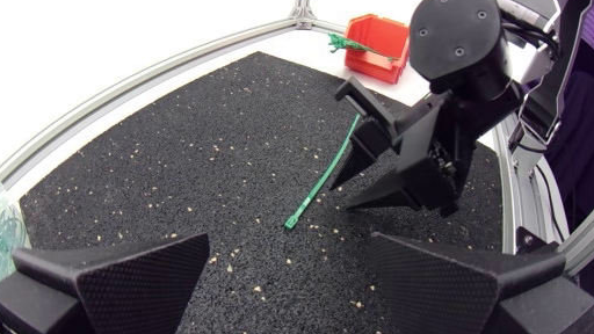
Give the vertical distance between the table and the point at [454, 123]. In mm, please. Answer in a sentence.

Its height is 144 millimeters.

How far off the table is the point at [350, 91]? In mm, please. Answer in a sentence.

It's 129 millimeters up.

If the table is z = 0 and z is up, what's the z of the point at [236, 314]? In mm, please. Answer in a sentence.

It's 0 millimeters up.

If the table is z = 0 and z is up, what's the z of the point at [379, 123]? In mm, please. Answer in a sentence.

It's 113 millimeters up.

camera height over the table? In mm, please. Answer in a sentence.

It's 227 millimeters up.

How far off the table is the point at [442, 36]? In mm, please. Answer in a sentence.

It's 206 millimeters up.

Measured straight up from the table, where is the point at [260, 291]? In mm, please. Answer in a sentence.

Its height is 0 millimeters.

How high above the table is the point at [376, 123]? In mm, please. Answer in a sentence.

Its height is 114 millimeters.

